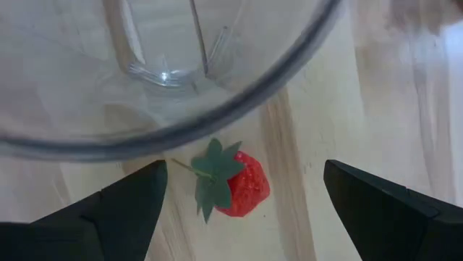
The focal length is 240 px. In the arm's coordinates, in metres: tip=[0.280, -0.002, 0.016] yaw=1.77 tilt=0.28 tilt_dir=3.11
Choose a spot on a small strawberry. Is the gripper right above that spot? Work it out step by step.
Small strawberry: pixel (231, 184)
Going straight down, the gripper lands at: (247, 161)
Offset right in the image ≈ -0.008 m
Offset up in the image ≈ -0.012 m
Image right, in the arm's axes = (cos(yaw), sin(yaw)) = (cos(1.77), sin(1.77)) = (-0.198, 0.980)
Image up, in the arm's axes = (-sin(yaw), cos(yaw)) = (-0.980, -0.198)
Move = offset right × image right + offset up × image up = -0.008 × (-0.198, 0.980) + (-0.012) × (-0.980, -0.198) = (0.013, -0.005) m
New position = tip + move = (0.280, -0.002) + (0.013, -0.005) = (0.293, -0.007) m
Length of the move = √(0.013² + (-0.005)²) = 0.014 m
Lined up (within 0.02 m)? 0.014 < 0.02, so yes
